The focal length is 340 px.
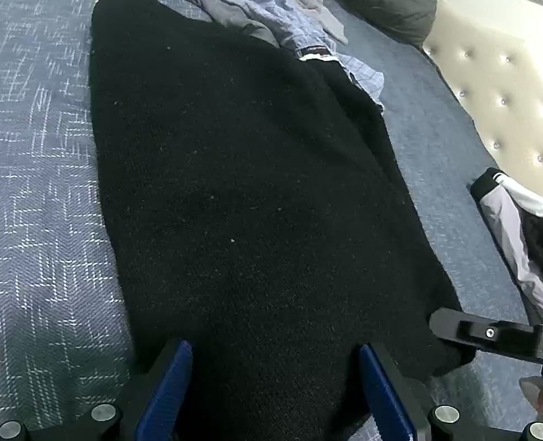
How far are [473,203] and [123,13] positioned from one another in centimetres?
61.9

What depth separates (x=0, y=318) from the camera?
97 mm

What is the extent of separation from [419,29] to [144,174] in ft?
3.278

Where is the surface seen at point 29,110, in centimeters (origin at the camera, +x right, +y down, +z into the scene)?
(-12.9, -6.2, 14.3)

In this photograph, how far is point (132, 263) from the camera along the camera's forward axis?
0.443ft

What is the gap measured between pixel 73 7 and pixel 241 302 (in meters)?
0.265

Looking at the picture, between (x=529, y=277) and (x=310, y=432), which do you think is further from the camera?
(x=529, y=277)

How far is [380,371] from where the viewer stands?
0.094 metres

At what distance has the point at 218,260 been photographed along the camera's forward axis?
0.136m

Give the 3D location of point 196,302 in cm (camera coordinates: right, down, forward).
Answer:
(-2.9, 3.1, 12.6)

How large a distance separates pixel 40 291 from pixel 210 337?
0.074 m

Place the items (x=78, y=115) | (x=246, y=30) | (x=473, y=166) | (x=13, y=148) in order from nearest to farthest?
1. (x=13, y=148)
2. (x=78, y=115)
3. (x=246, y=30)
4. (x=473, y=166)

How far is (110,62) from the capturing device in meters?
0.171

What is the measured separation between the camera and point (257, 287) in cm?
13.1

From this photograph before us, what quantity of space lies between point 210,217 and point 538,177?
3.102 ft

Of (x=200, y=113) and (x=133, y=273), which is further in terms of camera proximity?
(x=200, y=113)

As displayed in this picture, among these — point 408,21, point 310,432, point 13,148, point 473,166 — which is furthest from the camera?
point 408,21

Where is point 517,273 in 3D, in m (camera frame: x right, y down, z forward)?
(0.434, 0.083, 0.480)

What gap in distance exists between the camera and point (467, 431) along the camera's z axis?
2.34 inches

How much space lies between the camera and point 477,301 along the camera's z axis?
381 millimetres

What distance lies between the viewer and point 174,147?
0.526 ft

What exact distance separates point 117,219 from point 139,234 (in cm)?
1.5

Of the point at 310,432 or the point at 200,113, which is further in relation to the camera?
the point at 200,113
